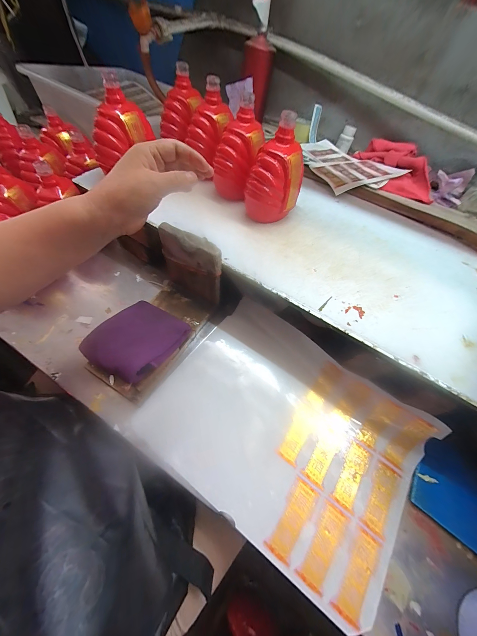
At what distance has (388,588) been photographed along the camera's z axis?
0.303m

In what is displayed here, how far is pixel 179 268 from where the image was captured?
0.457 m

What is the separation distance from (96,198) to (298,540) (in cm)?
49.1

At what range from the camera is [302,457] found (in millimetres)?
372

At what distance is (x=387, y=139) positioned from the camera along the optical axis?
25.66 inches

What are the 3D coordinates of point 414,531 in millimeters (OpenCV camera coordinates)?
(249, 302, 340)

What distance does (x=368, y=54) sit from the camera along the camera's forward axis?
56.4cm

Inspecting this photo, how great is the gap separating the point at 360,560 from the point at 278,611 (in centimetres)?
63.5

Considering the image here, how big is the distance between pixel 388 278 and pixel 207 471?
431 mm

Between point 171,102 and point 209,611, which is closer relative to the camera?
point 171,102

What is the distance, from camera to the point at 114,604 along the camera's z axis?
0.174m

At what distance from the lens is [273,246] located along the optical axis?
444 mm

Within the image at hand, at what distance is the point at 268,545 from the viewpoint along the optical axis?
0.316 m

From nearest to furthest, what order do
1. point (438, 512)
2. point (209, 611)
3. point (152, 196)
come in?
point (152, 196) → point (438, 512) → point (209, 611)

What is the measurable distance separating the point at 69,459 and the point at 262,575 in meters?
0.839

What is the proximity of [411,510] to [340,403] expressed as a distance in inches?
6.56

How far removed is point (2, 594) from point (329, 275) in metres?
0.468

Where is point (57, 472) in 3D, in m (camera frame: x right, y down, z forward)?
(-0.165, 0.140, 0.219)

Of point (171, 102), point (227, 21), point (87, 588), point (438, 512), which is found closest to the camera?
point (87, 588)

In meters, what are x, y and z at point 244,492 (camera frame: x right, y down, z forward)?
(0.009, 0.249, 0.343)

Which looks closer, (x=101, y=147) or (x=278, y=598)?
(x=101, y=147)

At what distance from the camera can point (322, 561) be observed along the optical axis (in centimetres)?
31.1

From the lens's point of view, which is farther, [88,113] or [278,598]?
[278,598]
